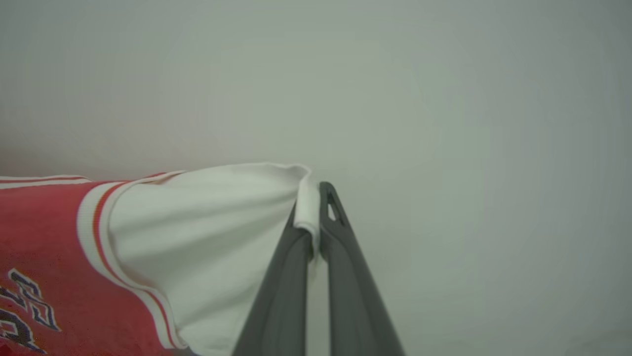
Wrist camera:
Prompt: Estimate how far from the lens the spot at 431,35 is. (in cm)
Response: About 17.8 cm.

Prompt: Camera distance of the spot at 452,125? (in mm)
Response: About 202 mm.

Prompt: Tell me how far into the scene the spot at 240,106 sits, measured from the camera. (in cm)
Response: About 20.5 cm.

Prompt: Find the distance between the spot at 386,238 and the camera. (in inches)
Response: About 10.3 in.

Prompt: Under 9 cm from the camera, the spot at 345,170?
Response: No.

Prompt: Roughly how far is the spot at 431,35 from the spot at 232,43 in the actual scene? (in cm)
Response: About 15.1 cm.

